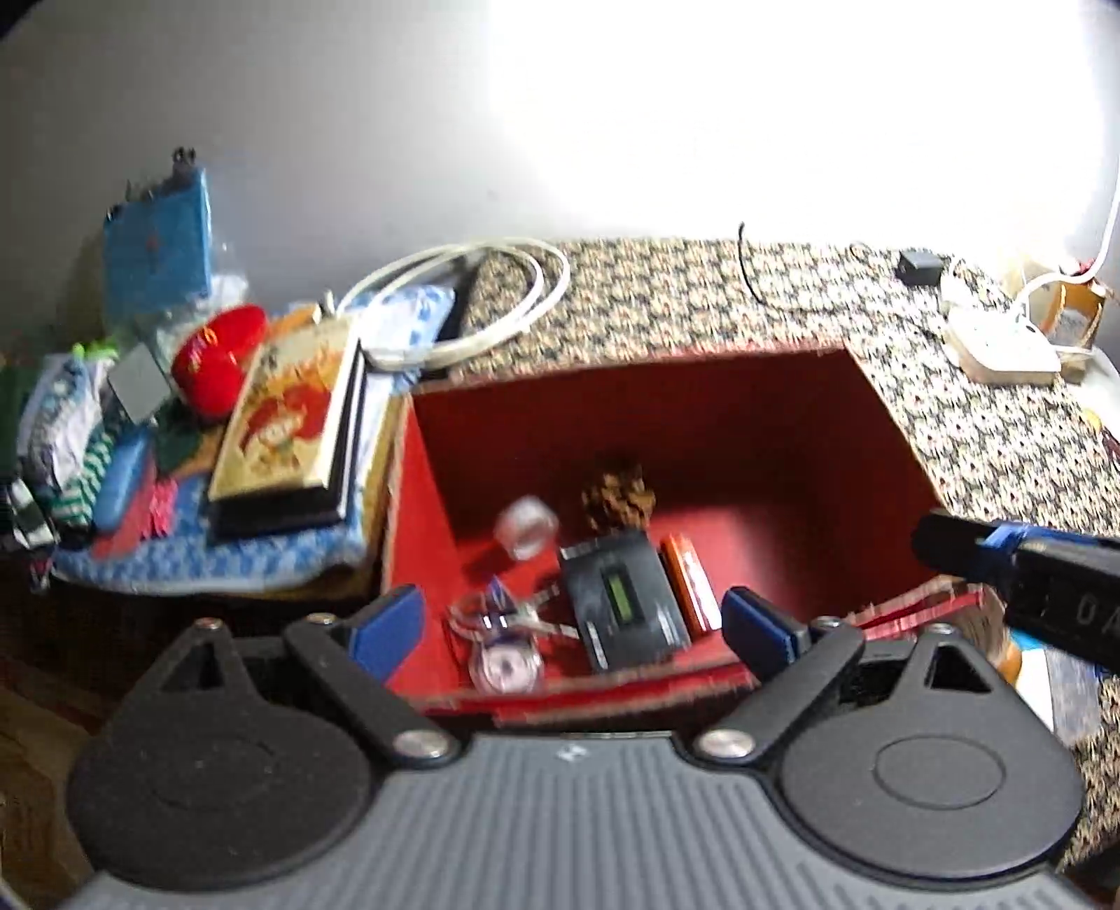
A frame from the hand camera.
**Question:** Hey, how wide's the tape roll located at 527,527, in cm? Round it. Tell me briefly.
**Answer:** Close to 4 centimetres.

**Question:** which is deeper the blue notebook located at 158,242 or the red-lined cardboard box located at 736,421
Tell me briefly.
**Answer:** The blue notebook is further.

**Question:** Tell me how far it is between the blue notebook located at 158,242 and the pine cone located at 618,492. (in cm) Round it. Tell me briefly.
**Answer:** They're about 69 centimetres apart.

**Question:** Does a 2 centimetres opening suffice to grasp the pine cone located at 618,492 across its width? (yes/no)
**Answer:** no

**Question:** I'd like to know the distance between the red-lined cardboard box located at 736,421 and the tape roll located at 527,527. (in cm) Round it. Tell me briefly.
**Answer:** I'd say 16 centimetres.

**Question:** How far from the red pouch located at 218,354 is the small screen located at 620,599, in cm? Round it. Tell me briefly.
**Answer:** It comes to 51 centimetres.

